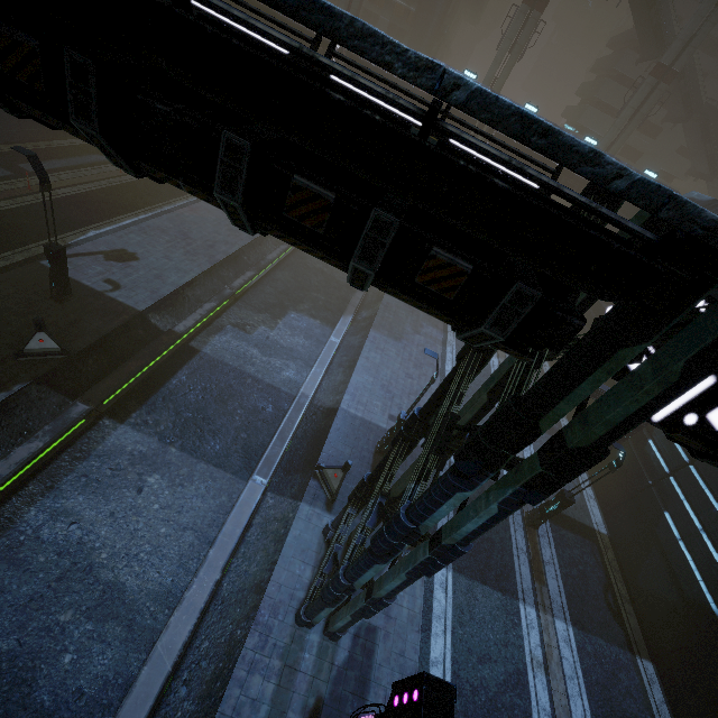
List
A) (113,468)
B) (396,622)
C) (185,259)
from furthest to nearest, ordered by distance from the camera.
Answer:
(185,259) → (113,468) → (396,622)

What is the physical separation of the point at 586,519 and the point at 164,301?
23.5 meters

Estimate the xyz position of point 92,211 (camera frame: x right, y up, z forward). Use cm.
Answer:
(-1502, 832, 2023)

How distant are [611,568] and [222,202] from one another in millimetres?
21154

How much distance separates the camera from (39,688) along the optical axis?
8.27 metres

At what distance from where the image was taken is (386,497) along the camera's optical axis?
824 cm

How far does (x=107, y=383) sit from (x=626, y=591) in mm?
23118

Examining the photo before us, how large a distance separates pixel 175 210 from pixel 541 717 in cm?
3021

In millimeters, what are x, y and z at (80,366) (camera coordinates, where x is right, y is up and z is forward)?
(-10641, -278, 13703)

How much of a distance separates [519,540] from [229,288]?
63.3ft

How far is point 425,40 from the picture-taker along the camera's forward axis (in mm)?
47188

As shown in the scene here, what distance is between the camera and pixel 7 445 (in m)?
11.3

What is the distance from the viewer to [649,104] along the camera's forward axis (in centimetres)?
3541

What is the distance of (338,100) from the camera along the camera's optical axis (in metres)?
2.46

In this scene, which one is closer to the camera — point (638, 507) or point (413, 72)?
point (413, 72)

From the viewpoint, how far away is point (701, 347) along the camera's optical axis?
341 cm

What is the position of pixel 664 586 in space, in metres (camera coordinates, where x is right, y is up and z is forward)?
(12.35, -9.18, 14.51)

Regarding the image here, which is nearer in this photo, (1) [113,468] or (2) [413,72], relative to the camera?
(2) [413,72]

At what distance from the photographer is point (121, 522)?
440 inches

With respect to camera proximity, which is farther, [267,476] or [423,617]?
[267,476]

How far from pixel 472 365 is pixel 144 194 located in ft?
85.2

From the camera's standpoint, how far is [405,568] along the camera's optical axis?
712 centimetres

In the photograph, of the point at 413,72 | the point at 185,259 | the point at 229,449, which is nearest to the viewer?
the point at 413,72
